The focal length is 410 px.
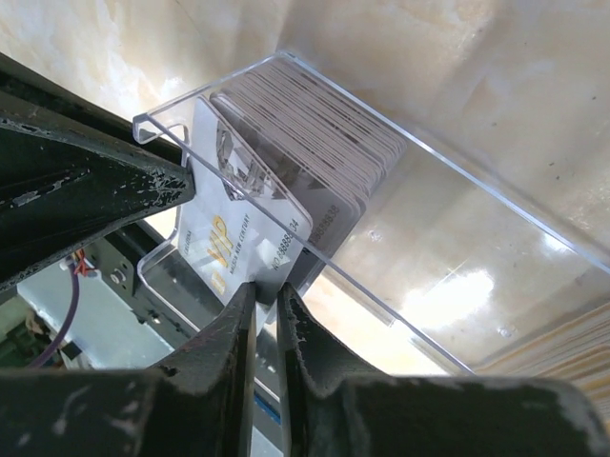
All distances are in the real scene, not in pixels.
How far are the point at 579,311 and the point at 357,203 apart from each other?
87mm

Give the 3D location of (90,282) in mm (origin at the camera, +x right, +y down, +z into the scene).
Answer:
(-237, 59, 437)

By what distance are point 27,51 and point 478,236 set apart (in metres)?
0.28

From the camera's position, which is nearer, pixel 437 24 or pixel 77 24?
pixel 437 24

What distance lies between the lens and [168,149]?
0.14m

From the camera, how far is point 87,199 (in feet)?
0.41

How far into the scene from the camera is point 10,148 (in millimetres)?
103

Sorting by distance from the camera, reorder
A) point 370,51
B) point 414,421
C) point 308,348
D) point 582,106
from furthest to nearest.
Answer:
1. point 370,51
2. point 582,106
3. point 308,348
4. point 414,421

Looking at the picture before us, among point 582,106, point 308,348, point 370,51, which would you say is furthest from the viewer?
point 370,51

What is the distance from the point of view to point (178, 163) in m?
0.14

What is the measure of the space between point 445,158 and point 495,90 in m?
0.03

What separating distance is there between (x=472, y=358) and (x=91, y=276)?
0.38 meters

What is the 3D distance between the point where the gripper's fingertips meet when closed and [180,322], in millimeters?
224

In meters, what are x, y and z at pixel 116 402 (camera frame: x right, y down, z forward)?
(-0.014, 0.013, 0.030)

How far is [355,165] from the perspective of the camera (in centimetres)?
11.9

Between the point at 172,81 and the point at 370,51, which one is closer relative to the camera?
the point at 370,51

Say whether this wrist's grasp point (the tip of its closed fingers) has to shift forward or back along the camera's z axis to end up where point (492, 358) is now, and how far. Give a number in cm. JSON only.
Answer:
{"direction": "forward", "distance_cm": 2.1}

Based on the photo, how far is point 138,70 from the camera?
194 millimetres

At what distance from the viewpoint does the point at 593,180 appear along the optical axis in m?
0.11

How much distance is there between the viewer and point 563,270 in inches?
5.26

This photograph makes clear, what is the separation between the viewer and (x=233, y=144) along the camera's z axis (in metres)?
0.12

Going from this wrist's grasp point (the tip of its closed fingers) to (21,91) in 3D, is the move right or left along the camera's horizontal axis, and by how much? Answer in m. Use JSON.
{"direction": "left", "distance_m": 0.066}

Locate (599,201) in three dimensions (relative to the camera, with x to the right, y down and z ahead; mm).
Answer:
(80, -7, 117)

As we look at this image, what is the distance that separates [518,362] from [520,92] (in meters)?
0.09

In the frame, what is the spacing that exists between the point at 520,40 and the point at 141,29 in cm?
15.0

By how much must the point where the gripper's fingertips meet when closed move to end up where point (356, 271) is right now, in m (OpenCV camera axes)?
(0.037, -0.002, 0.040)
